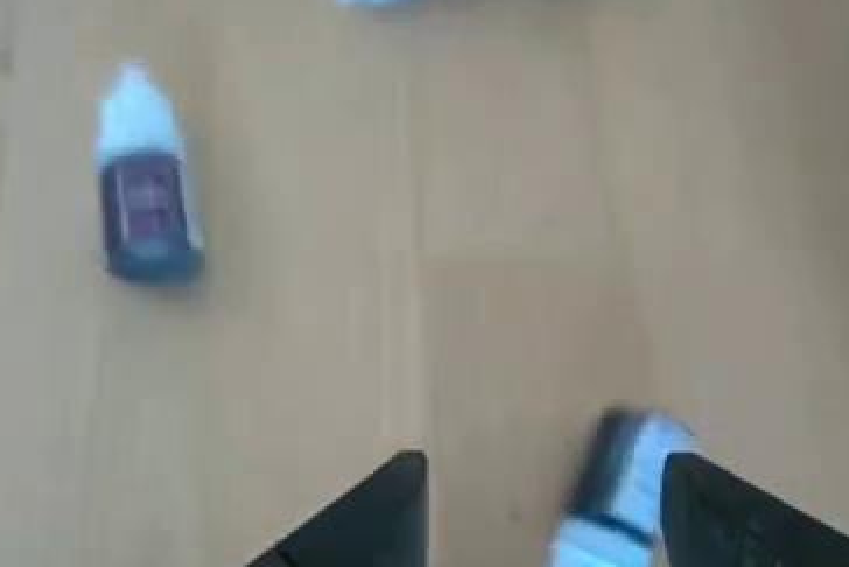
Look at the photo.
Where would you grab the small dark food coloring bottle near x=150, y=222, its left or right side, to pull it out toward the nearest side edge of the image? left
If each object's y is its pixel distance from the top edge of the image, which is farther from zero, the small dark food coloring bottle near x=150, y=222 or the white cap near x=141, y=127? the small dark food coloring bottle
